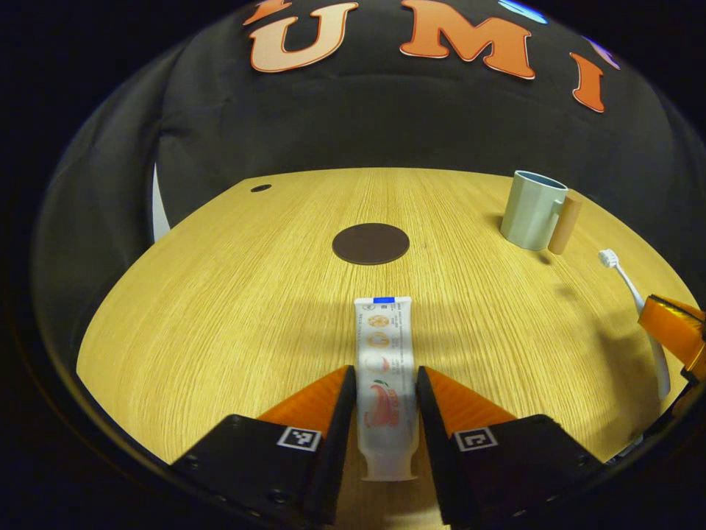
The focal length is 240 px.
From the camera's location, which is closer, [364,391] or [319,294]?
[364,391]

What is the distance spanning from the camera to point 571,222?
178 mm

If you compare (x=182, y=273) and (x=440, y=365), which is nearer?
(x=440, y=365)

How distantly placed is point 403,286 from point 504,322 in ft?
0.35

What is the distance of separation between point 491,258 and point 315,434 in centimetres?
27.6

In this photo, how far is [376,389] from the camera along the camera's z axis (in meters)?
0.12

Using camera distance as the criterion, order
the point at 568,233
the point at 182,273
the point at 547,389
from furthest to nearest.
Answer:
the point at 182,273
the point at 568,233
the point at 547,389

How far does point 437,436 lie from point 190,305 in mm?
280

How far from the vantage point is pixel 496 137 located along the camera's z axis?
44.8 centimetres

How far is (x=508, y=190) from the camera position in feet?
1.47

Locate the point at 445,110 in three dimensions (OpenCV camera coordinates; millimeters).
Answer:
(209, -438, 431)

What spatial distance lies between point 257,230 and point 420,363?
1.059ft

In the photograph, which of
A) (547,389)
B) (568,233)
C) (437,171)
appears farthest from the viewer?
(437,171)

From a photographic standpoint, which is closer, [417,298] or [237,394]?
[237,394]

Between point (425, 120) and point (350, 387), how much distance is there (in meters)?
0.63

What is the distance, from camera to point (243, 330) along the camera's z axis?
199mm

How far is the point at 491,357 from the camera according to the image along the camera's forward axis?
151 millimetres

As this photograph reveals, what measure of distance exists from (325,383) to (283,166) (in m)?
0.66

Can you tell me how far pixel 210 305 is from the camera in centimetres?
22.7

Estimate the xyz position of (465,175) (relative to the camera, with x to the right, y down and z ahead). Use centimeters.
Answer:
(28.6, -27.1, 52.7)

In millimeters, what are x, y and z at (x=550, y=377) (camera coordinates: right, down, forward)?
(157, 106, 119)

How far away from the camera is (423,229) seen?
0.32 meters

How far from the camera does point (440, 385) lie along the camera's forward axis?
0.11m
